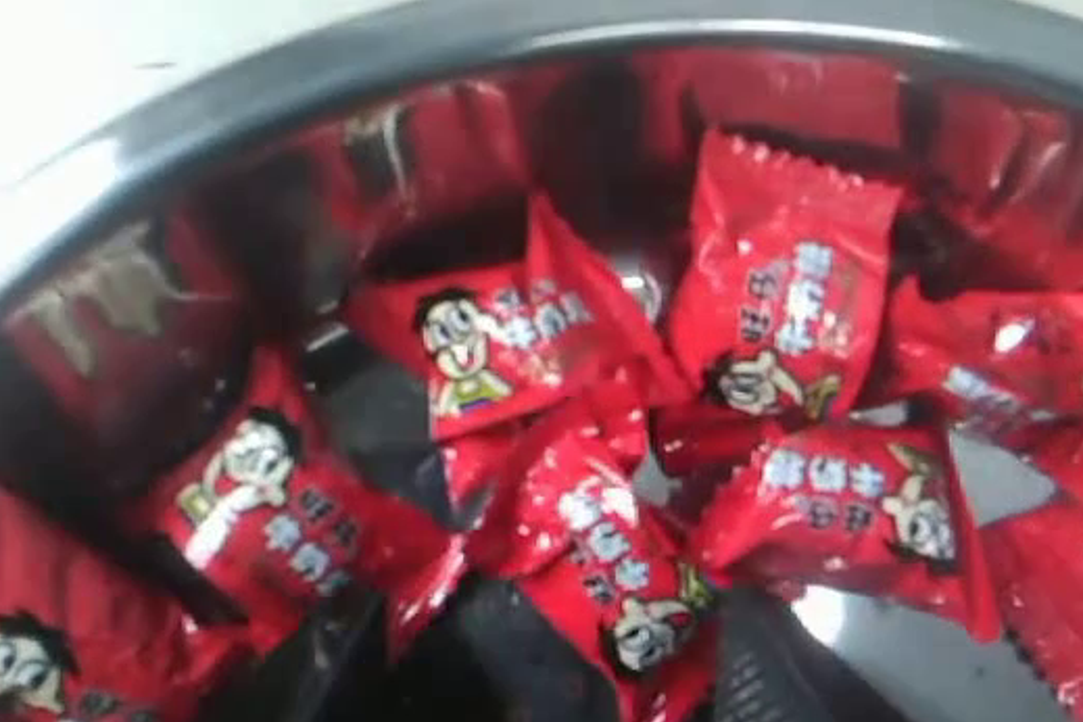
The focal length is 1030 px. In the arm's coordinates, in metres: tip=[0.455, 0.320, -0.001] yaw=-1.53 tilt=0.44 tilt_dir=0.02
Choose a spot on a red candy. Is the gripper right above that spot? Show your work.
Red candy: pixel (850, 508)
Where the gripper would land: (555, 645)
Error right in the picture ≈ 0.033 m
Error up in the picture ≈ 0.018 m
Picture right, in the arm's axes = (cos(yaw), sin(yaw)) = (cos(-1.53), sin(-1.53)) = (0.041, -0.999)
Picture up, in the arm's axes = (-sin(yaw), cos(yaw)) = (0.999, 0.041)
Move = error right × picture right + error up × picture up = 0.033 × (0.041, -0.999) + 0.018 × (0.999, 0.041) = (0.019, -0.032) m
New position = tip + move = (0.455, 0.320) + (0.019, -0.032) = (0.474, 0.288) m
Distance to move = √(0.019² + (-0.032)²) = 0.037 m
Lined up (within 0.02 m)? 0.037 ≥ 0.02, so no
